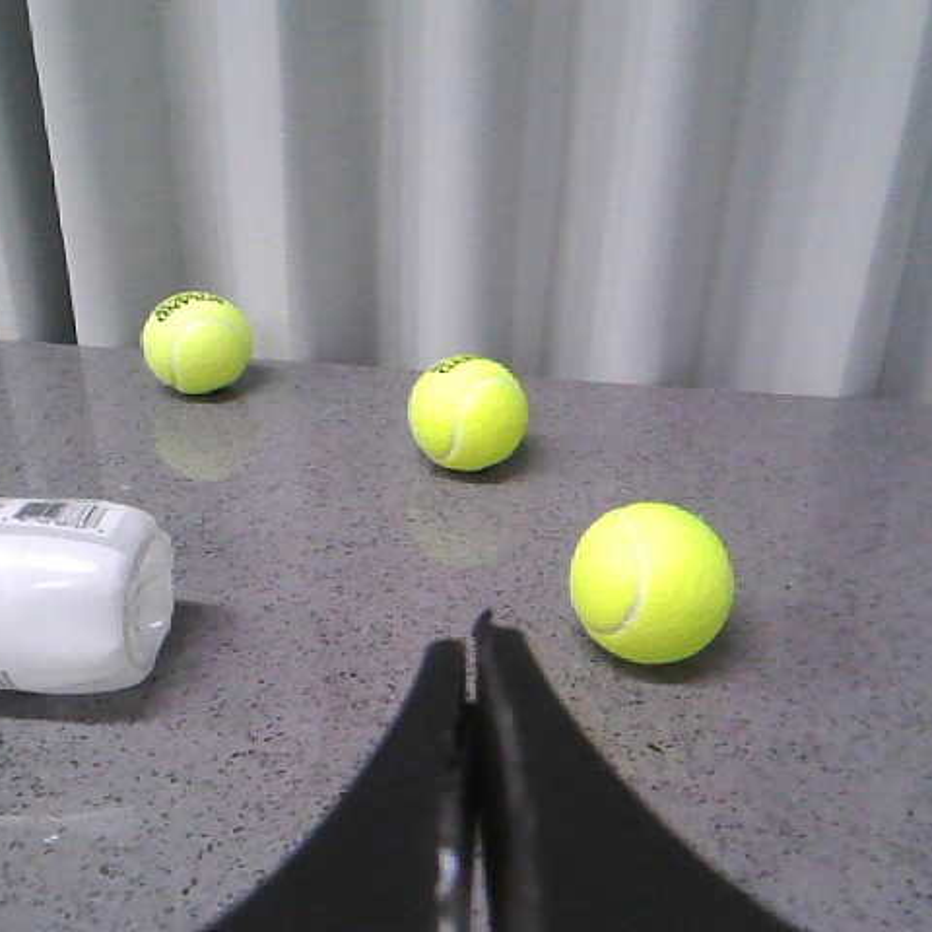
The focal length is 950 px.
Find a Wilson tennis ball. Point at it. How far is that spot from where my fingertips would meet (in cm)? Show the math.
Where the fingertips would meet: at (484, 705), depth ~ 11.7 cm
Wilson tennis ball: at (197, 334), depth ~ 60.2 cm
Forward = object depth - fingertip depth = 60.2 - 11.7 = 48.5 cm
Right of the fingertips ~ -16.8 cm
Down from the fingertips ~ -10.0 cm
Total distance = sqrt(forward**2 + right**2 + down**2) = sqrt(48.5**2 + (-16.8)**2 + (-10.0)**2) = 52.3 cm
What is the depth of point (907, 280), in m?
0.678
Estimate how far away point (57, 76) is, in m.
0.631
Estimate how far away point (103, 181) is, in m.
0.665
